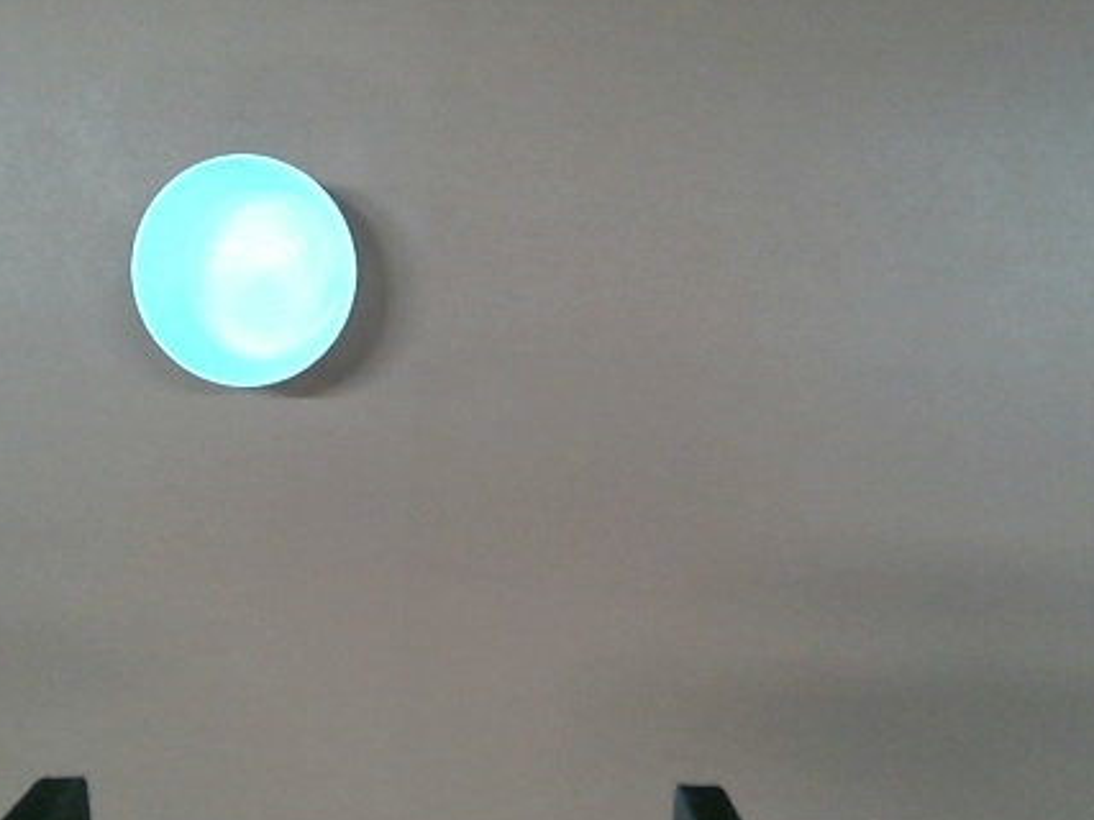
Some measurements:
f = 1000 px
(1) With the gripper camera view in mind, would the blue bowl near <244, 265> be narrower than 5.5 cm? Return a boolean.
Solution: false
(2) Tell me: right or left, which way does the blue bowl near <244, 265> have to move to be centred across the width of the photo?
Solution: right
